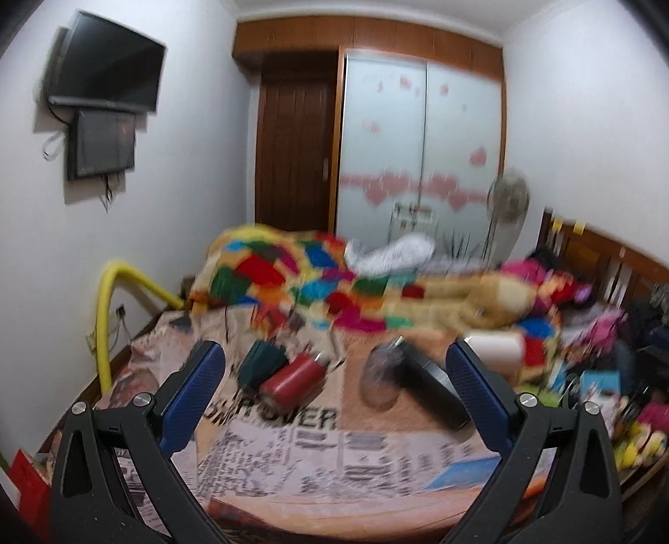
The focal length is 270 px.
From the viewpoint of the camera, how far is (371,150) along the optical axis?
204.9cm

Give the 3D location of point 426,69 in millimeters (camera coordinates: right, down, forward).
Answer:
(804, -1756, 1706)

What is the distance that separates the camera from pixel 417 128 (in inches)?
76.22

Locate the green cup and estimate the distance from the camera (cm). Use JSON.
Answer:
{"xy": [261, 363], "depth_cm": 40.6}

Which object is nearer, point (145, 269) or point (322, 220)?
point (145, 269)

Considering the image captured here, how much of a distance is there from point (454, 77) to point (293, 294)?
231.2 centimetres

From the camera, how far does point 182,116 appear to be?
135.2cm

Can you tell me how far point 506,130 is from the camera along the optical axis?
1.811 meters

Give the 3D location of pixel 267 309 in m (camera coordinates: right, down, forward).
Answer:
(-0.180, 0.102, 0.695)

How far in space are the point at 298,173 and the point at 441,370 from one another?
2698 millimetres

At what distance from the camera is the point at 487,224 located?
214.8cm

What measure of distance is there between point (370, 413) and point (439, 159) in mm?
2194

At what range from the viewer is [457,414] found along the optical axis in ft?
1.068

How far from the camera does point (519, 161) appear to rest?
169.1 centimetres

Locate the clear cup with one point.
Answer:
(381, 380)

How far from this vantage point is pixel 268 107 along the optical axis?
245.7 centimetres

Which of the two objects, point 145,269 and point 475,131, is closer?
point 145,269

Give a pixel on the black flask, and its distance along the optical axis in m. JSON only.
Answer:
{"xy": [434, 391], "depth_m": 0.371}

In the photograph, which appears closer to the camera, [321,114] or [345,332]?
[345,332]

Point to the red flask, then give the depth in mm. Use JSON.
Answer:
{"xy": [294, 378], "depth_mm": 392}

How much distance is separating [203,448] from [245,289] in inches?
21.16
